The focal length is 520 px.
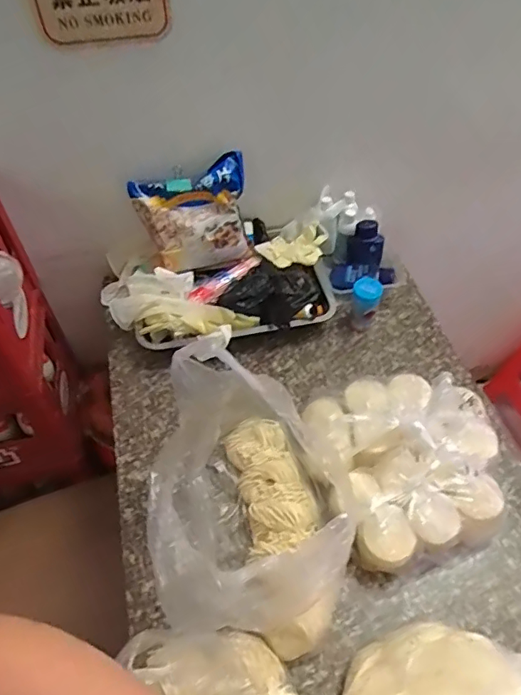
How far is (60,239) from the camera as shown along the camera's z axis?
3.105 ft

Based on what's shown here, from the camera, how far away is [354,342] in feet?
3.04

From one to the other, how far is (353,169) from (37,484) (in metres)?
0.98

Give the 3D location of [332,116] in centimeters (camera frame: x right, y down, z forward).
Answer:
(14.1, -45.2, 102.0)

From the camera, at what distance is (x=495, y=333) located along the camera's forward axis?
5.736ft

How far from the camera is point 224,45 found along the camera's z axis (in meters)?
0.66

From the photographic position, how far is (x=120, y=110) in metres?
0.62

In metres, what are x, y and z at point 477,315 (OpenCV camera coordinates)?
(0.728, -0.106, 1.744)

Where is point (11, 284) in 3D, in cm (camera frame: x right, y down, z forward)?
(-39.3, -9.9, 82.2)

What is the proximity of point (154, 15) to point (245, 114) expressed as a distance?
0.19m

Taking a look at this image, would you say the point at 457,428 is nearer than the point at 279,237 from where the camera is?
Yes

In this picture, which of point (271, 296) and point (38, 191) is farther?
point (271, 296)

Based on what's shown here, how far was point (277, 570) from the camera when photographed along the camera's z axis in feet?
1.89

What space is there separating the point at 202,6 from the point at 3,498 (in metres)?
1.03

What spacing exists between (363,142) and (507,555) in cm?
86.4

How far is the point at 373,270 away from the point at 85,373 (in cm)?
73.4

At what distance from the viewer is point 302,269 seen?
3.211 ft

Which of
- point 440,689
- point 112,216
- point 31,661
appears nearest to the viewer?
point 31,661

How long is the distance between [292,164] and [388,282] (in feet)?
1.00

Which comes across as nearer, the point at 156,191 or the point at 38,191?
the point at 38,191

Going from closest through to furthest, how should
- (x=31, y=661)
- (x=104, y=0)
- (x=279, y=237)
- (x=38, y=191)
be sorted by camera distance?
(x=31, y=661), (x=104, y=0), (x=38, y=191), (x=279, y=237)

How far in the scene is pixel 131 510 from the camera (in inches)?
29.58

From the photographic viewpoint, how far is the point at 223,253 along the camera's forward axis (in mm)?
952
